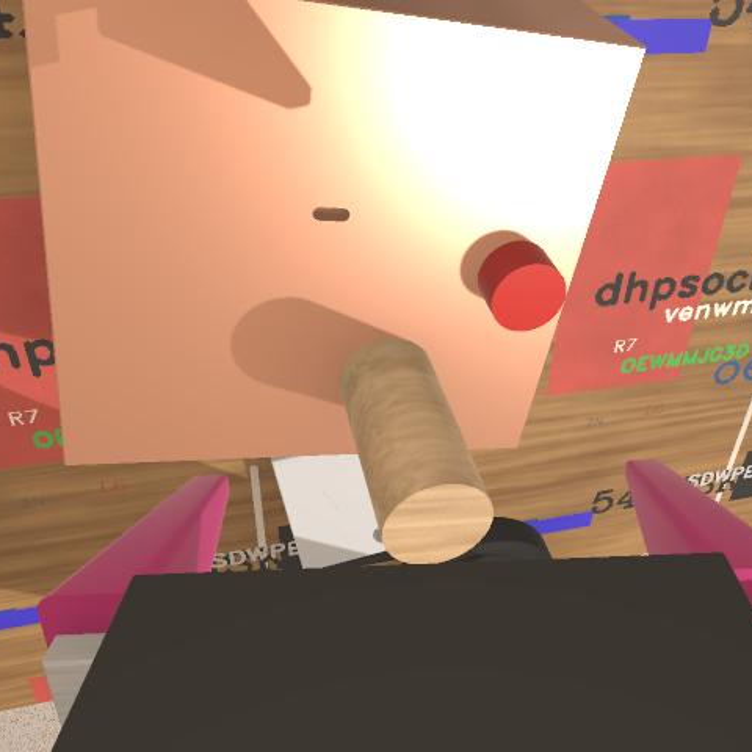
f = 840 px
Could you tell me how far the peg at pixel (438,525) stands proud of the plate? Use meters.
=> about 0.07 metres
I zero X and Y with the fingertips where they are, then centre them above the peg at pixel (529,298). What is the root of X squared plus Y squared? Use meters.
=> about 0.06 metres
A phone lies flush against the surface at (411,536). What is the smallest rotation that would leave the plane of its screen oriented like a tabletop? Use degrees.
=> about 0 degrees
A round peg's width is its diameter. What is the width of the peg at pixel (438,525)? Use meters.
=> about 0.03 metres
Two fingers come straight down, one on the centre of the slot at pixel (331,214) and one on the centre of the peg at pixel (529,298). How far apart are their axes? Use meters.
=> about 0.06 metres
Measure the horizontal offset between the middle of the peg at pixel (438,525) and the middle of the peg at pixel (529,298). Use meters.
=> about 0.06 metres
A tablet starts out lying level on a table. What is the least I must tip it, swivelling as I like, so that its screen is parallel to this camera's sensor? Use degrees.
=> about 40 degrees
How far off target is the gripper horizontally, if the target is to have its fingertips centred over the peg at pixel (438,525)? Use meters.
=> about 0.06 metres
